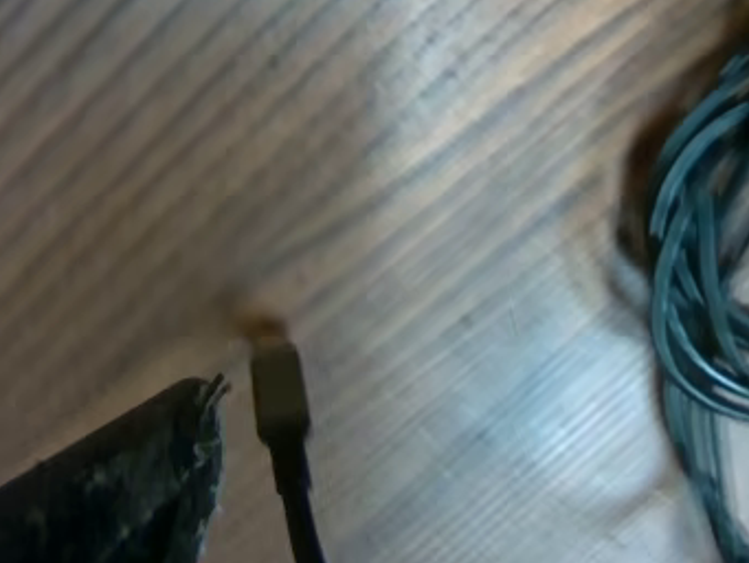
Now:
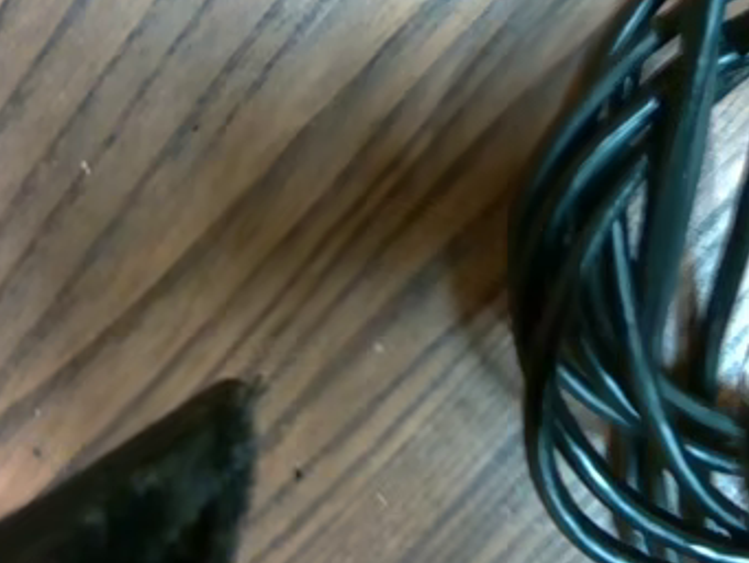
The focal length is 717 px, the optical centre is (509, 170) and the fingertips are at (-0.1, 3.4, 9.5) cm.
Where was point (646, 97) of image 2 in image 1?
[748, 102]
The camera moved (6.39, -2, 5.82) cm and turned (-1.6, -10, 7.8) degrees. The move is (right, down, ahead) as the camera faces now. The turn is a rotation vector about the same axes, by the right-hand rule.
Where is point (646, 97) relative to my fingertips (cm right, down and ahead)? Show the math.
Match in image 1: (748, 102)
Lens distortion: small
Corrected for the turn = (748, 102) rotated by (1.6, 10, -7.8) degrees = (884, 32)
Parallax in x = 884 - 646 = 238 px
Pixels from centre = 884 - 509 = 375 px
Depth = (focal length × move right - pixels from centre × move ahead) / parallax = (717 × 6.39 - 375 × 5.82) / 238 = (4581.63 - 2182.5) / 238 = 2399.13 / 238 = 10.1 cm
Right of the camera = (x - centre x) × depth / focal length = (646 - 509) × 10.1 / 717 = 1.9 cm
Down from the camera = (y - centre y) × depth / focal length = (97 - 170) × 10.1 / 717 = -1.0 cm
From the fingertips = (right, down, depth) - fingertips = (1.9, -1.0, 10.1) - (-0.1, 3.4, 9.5) = (2.0, -4.4, 0.6) cm
Between the fingers? no
